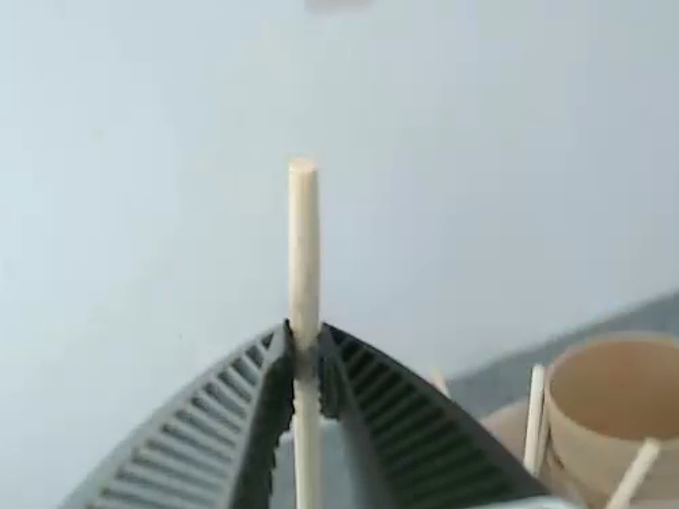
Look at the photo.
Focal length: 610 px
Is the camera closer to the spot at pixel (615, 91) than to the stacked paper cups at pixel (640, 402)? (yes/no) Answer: no
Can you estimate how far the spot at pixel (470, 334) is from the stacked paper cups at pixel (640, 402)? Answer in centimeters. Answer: approx. 28.1 cm
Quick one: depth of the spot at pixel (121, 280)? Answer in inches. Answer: approx. 17.8 in
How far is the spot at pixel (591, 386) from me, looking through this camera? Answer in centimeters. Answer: approx. 30.8 cm
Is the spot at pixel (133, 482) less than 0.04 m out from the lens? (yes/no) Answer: no
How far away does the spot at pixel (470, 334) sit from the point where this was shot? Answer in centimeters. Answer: approx. 58.6 cm
